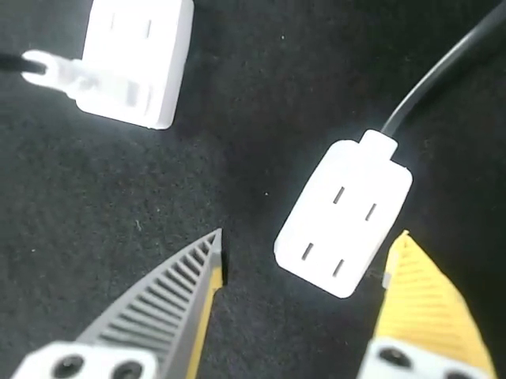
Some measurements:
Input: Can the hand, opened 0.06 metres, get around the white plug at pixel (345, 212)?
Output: Yes
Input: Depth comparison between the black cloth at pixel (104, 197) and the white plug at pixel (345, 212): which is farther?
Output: The black cloth
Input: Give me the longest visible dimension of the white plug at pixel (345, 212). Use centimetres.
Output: 5.5 centimetres
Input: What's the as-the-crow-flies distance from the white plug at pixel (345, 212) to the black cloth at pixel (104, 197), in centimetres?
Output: 9.3 centimetres
